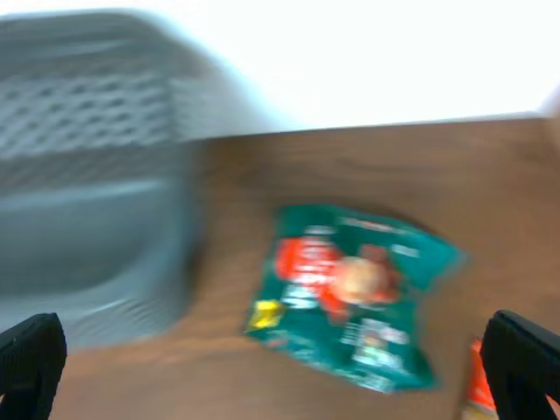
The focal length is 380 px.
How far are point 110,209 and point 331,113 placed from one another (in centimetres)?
38.2

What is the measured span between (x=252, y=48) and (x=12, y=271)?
1.416 ft

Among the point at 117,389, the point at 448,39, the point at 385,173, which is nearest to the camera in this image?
the point at 117,389

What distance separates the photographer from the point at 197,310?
50.4 centimetres

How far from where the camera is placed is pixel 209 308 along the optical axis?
50.5 cm

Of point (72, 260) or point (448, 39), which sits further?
point (448, 39)

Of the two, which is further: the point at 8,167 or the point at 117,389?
the point at 8,167

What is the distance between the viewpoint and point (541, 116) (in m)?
0.70

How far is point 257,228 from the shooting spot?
0.57m

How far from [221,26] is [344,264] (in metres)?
0.34

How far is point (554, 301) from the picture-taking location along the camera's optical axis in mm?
522

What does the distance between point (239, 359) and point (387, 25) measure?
47.8 cm

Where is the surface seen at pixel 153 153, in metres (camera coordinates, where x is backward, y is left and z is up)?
(-0.503, 0.169, 0.076)

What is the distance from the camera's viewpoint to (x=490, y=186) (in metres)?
0.62

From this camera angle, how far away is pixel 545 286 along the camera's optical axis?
1.747ft

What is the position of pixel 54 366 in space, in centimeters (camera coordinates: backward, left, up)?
(-9.3, 5.6, -3.9)

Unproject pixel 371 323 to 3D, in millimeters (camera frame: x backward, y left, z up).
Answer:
(-422, -102, -127)

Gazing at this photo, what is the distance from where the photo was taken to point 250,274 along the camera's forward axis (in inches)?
20.91

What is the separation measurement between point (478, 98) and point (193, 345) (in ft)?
2.00

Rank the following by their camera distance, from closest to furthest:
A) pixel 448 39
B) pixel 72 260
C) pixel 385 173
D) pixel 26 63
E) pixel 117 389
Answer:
1. pixel 26 63
2. pixel 117 389
3. pixel 72 260
4. pixel 448 39
5. pixel 385 173

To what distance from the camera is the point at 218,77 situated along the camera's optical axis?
54.4 centimetres

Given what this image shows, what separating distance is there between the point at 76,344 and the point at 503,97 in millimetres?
764

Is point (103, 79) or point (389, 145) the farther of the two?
point (389, 145)
